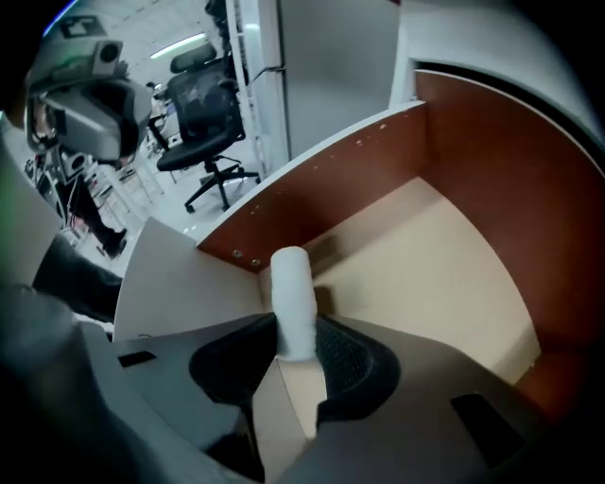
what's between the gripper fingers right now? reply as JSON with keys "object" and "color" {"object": "cylinder", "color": "white"}
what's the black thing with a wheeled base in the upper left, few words an office chair
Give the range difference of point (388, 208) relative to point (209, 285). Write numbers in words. Three centimetres.
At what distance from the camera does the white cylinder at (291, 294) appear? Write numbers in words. Eleven centimetres.
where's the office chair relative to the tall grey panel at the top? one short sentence The office chair is to the left of the tall grey panel.
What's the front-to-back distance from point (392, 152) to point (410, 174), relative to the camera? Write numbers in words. Three centimetres.
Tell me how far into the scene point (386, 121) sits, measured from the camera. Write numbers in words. Nine centimetres.
